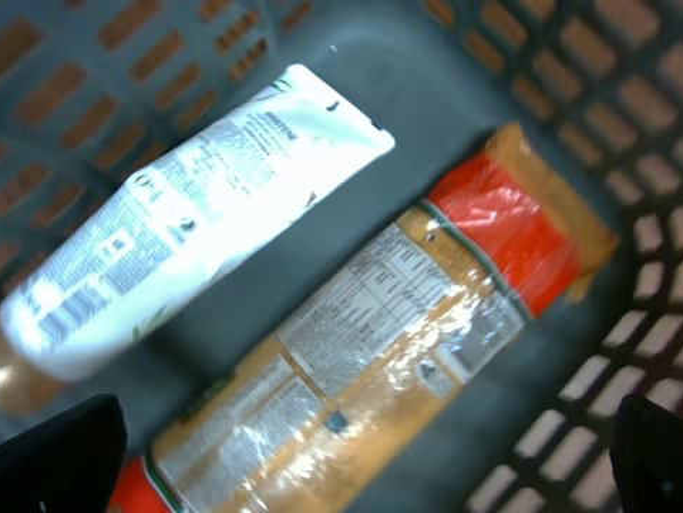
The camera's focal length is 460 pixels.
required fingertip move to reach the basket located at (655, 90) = Right by 4.9 inches / up by 2.0 inches / forward by 5.3 inches
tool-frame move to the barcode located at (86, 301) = Left by 4.5 inches / down by 1.1 inches / forward by 3.6 inches
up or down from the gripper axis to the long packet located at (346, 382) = Down
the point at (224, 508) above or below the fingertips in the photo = Below
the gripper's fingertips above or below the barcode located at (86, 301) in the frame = Below
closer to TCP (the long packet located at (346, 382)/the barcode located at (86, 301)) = The long packet
